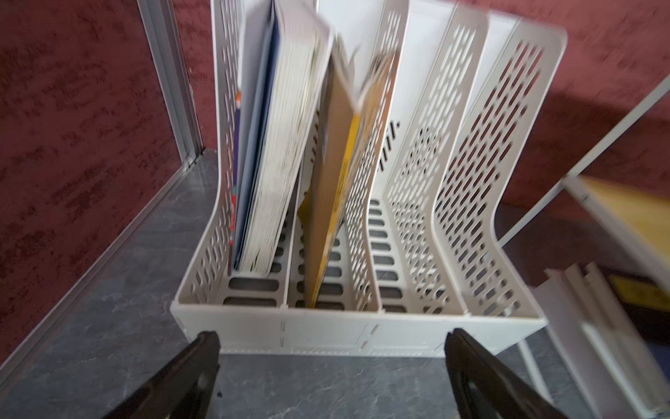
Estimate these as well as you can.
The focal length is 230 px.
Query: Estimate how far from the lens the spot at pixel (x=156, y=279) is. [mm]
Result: 268mm or so.
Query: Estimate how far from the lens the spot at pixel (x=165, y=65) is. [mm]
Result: 358mm or so.
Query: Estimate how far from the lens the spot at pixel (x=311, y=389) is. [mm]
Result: 225mm or so.
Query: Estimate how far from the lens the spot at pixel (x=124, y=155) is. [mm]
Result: 331mm or so.
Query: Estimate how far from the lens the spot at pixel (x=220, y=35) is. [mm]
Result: 167mm or so.
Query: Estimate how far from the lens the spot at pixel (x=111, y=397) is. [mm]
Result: 197mm or so.
